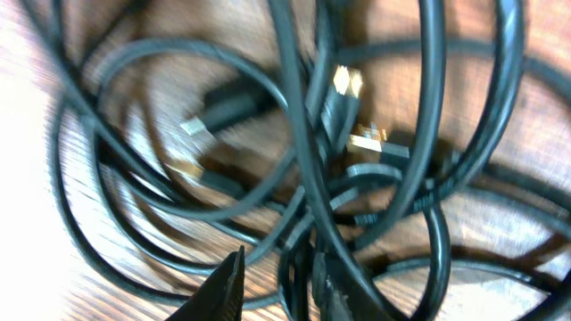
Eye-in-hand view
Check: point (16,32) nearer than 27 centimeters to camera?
yes
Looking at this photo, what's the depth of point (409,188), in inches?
That's 3.2 inches.
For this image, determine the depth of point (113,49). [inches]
Roughly 4.6 inches.
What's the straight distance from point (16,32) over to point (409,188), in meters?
Just about 0.170 meters.
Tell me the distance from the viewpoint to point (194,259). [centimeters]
Around 13.3 centimeters.
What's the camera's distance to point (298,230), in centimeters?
I'd say 10.3 centimeters.
